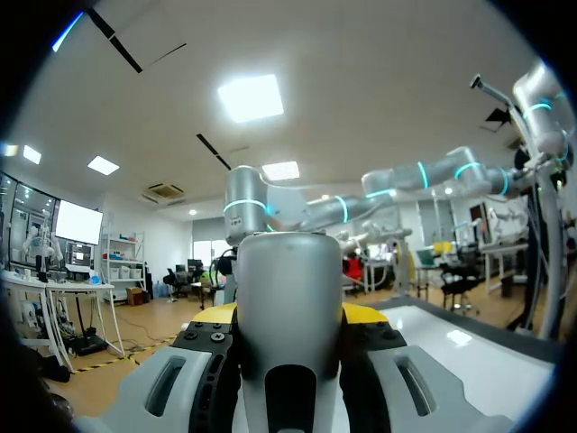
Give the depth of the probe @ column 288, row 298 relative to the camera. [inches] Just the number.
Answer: 2.8
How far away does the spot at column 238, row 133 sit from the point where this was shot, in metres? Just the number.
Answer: 2.322
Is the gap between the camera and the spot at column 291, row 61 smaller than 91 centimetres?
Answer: no
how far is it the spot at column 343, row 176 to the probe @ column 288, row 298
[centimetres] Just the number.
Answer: 403.5
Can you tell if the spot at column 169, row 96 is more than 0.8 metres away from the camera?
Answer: yes
